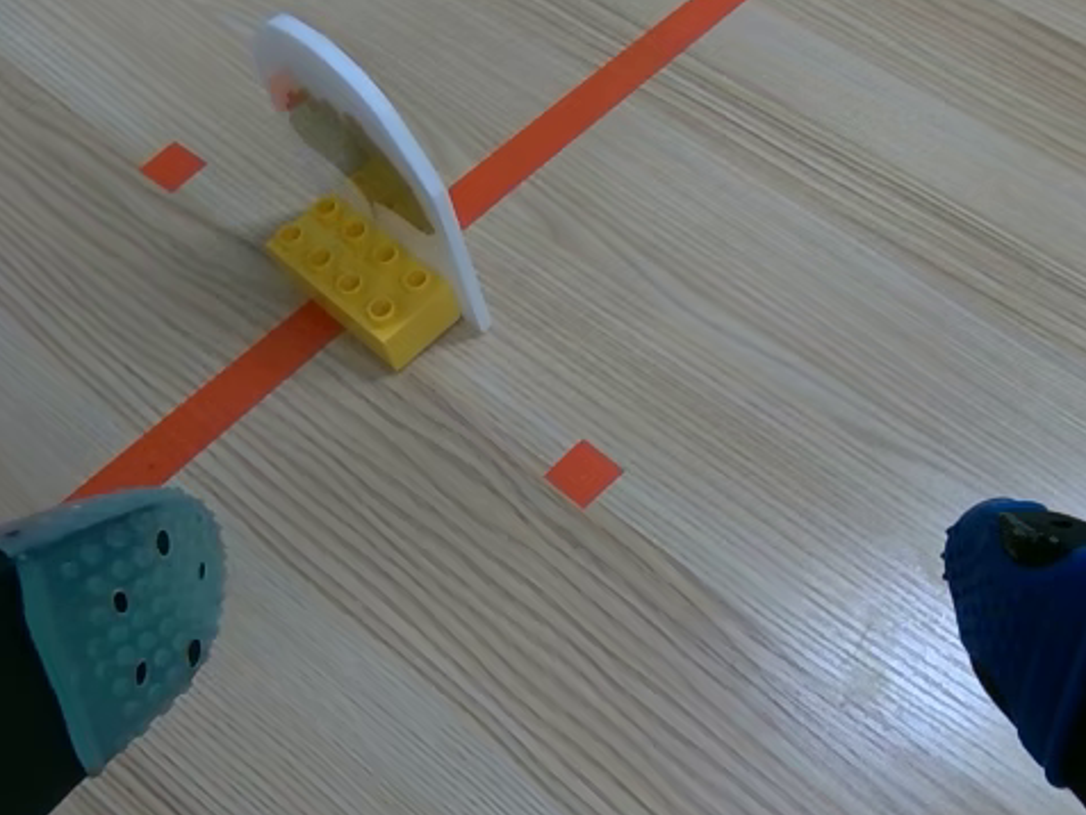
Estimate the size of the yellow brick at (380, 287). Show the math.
Actual span ~ 6.6 cm
Opposite edges: (305, 213), (433, 340)
Span in the image = sqrt((433 - 305)**2 + (340 - 213)**2) = 180 px
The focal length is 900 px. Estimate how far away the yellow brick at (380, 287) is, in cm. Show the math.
Depth = focal length * actual span / span in the image = 900 * 6.6 / 180 = 33.0 cm
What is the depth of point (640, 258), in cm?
34.7
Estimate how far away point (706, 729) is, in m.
0.273
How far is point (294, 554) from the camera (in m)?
0.289
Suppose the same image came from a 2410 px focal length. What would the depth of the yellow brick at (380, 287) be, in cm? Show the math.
Depth = focal length * actual span / span in the image = 2410 * 6.6 / 180 = 88.4 cm
